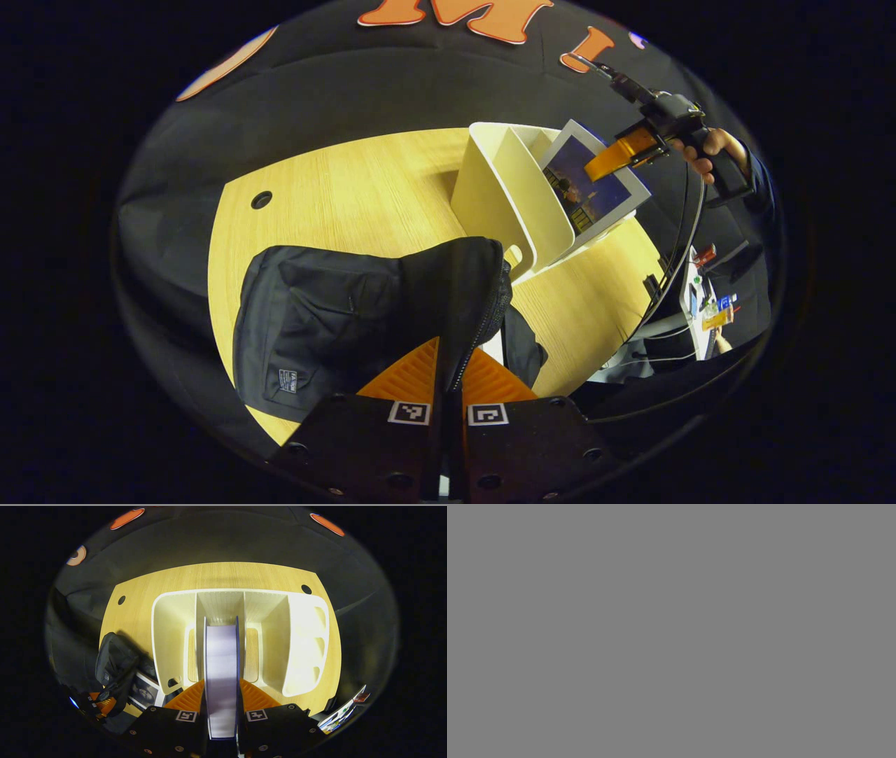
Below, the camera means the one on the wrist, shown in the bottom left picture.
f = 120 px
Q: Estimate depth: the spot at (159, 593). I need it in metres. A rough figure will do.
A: 0.40
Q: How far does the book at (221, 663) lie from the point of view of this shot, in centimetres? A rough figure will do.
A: 13
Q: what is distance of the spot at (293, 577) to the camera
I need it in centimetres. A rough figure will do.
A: 40
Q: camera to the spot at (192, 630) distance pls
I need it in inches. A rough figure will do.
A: 14
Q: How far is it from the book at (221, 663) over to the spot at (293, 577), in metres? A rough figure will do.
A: 0.50
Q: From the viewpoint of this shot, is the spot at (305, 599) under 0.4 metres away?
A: yes
